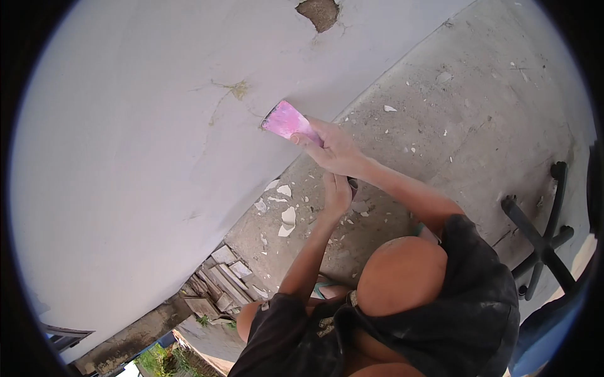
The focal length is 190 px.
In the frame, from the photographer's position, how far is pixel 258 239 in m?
0.717

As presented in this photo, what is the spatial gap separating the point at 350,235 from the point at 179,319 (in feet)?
5.882

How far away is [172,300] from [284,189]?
163.2 cm

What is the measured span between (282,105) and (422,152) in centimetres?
37.9

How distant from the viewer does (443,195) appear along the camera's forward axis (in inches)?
10.83

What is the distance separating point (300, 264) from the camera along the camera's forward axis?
1.180ft

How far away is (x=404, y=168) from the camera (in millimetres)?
456

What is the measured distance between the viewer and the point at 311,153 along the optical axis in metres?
0.275

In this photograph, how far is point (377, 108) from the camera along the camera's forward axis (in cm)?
43.7

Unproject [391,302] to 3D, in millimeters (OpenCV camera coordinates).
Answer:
(84, 113, 156)

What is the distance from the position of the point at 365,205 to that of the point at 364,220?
0.046 metres

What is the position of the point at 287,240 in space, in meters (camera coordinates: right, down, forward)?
(-0.071, 0.184, 0.677)

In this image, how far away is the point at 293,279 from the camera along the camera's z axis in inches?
14.02

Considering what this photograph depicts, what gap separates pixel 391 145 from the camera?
1.486 ft

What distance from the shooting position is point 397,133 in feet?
1.439

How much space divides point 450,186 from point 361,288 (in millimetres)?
413

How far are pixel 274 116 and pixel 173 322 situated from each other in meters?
1.995

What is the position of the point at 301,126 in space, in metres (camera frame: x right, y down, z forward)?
(-0.009, -0.091, 0.271)

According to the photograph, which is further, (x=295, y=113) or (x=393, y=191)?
(x=393, y=191)
